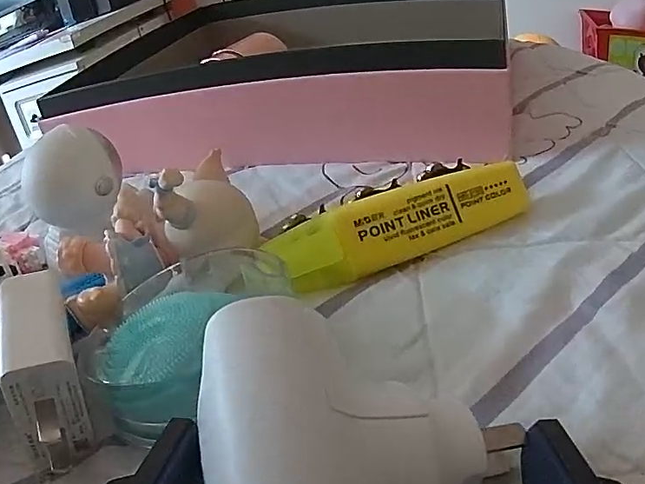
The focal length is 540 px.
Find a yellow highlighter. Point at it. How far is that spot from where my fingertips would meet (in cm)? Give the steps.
Where the fingertips would meet: pixel (365, 439), depth ≈ 12.9 cm
Yellow highlighter: pixel (415, 218), depth ≈ 18.6 cm
Forward = object depth − fingertip depth = 18.6 − 12.9 = 5.7 cm
Right of the fingertips ≈ 1.8 cm
Down from the fingertips ≈ -6.2 cm
Total distance = √(forward² + right² + down²) = √(5.7² + 1.8² + (-6.2)²) = 8.6 cm
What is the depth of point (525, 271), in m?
0.174
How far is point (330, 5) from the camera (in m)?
0.417
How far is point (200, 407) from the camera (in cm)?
10.0
